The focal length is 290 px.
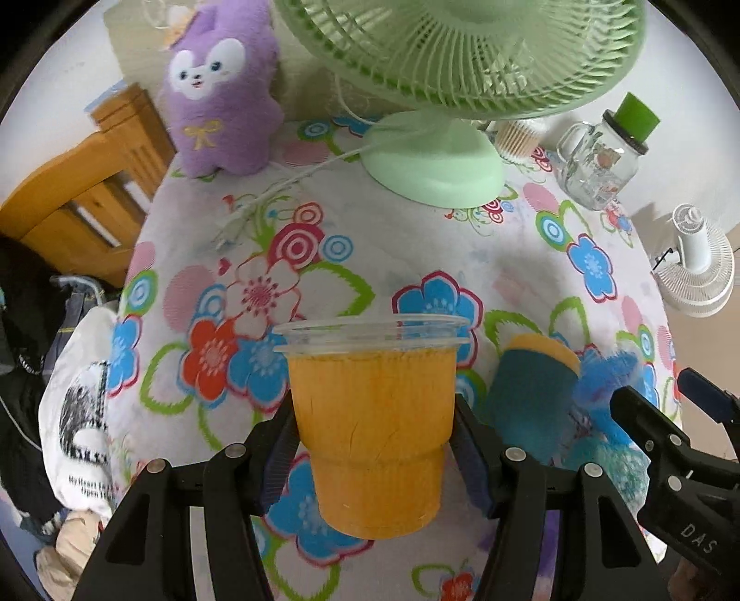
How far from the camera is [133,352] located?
0.203m

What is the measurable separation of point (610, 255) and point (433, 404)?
14.60 inches

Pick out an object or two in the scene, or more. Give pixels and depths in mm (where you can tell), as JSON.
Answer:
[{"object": "purple plush toy", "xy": [218, 93]}, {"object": "green desk fan", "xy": [435, 162], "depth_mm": 262}, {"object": "orange cup", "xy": [373, 426], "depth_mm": 78}, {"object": "floral tablecloth", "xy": [416, 250], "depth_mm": 249}]

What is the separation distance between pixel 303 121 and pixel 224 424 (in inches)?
14.67

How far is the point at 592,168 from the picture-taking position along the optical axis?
0.789 feet

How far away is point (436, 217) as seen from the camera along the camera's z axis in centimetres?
26.4

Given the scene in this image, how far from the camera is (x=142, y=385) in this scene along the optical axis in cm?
19.4

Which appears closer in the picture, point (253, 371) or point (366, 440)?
point (366, 440)

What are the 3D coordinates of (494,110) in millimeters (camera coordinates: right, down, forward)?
(82, -142, 139)

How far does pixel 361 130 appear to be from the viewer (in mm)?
306

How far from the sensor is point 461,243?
0.837 feet

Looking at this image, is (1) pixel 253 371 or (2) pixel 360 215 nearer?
(1) pixel 253 371

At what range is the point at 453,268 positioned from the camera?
0.246 metres

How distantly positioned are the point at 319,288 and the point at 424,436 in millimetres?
173

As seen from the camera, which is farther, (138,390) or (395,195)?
(395,195)

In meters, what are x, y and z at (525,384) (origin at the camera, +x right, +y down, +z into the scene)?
(0.100, 0.041, 0.165)

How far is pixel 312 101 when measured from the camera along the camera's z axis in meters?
0.284

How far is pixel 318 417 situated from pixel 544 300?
0.249 metres
